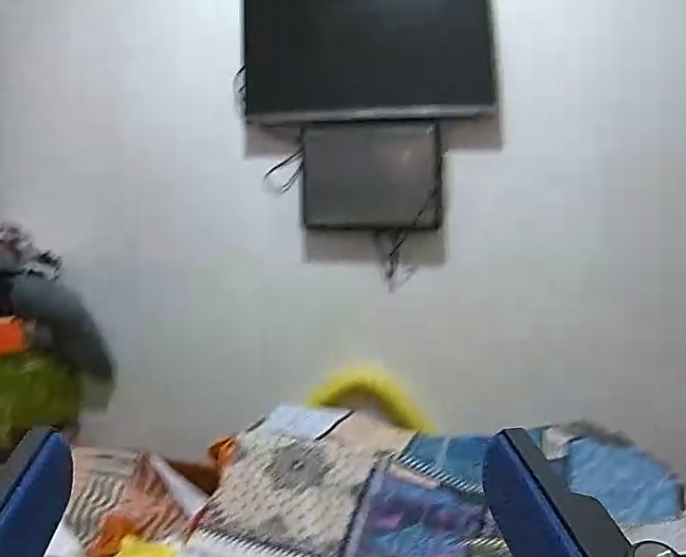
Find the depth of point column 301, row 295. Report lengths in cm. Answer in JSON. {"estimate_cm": 177.1}
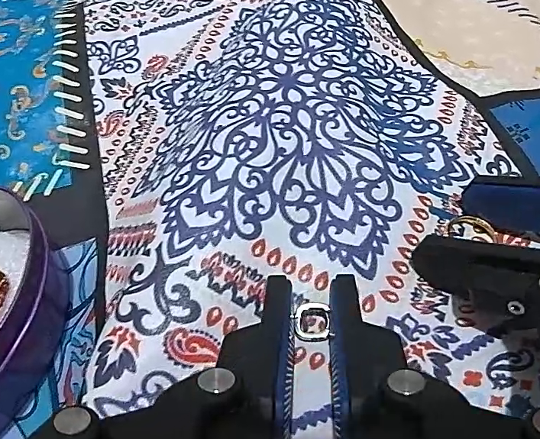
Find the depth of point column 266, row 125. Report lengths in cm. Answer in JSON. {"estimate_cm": 15.4}
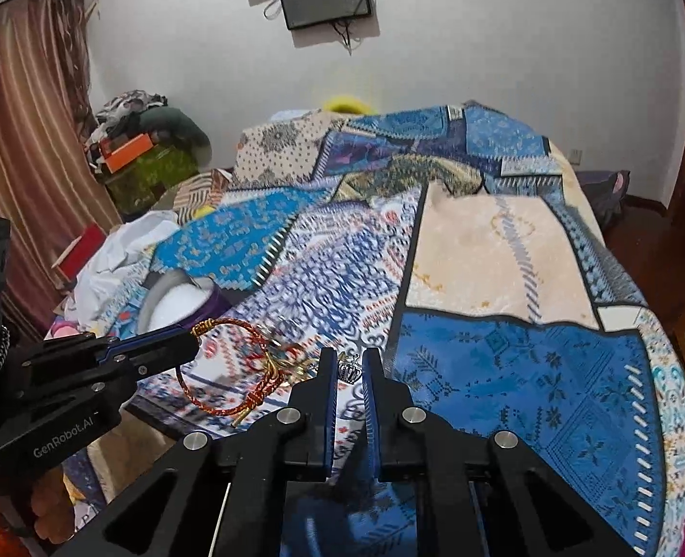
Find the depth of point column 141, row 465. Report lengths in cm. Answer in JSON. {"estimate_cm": 12.7}
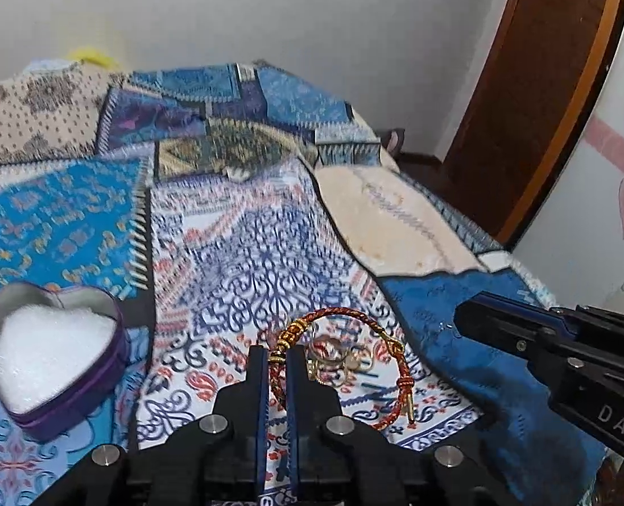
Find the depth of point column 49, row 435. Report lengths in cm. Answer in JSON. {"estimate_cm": 13.3}
